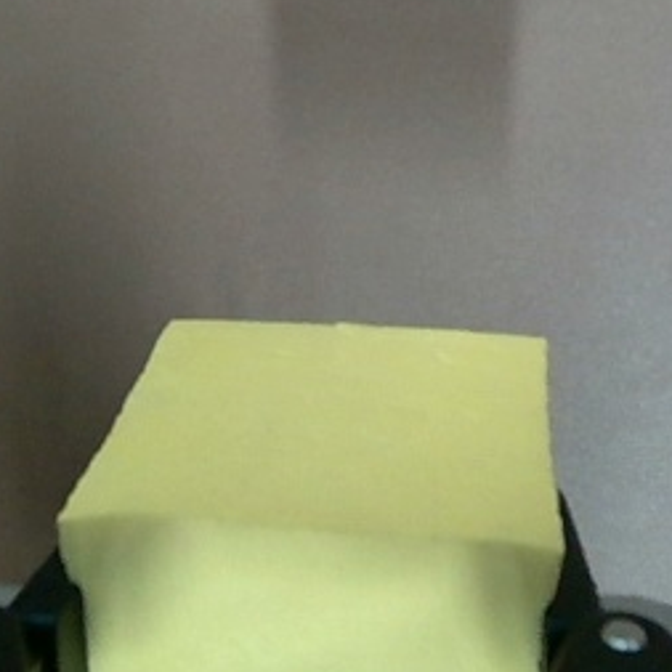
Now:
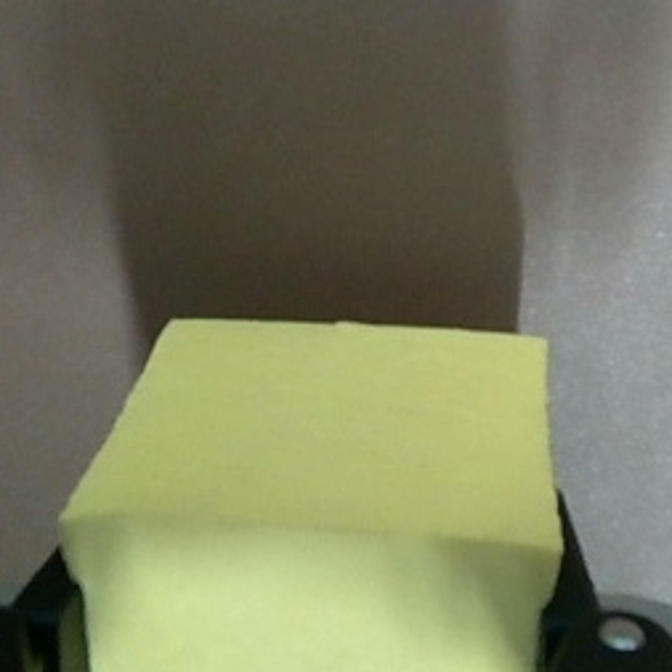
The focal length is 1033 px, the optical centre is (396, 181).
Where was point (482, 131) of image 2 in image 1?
hidden
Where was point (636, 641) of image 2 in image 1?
on the gripper
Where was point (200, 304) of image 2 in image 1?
hidden
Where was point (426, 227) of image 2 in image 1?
hidden
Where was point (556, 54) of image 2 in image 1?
hidden
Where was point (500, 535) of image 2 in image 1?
moved
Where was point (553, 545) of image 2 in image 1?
on the gripper
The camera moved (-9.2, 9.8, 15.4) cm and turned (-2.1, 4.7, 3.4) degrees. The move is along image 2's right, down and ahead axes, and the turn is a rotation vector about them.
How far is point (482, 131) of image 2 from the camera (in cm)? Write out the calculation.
In image 1: hidden, so can't triangulate
Estimated depth ~ 18.3 cm
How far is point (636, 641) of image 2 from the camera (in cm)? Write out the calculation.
In image 1: it moves with the camera, so can't triangulate
Estimated depth ~ 11.3 cm
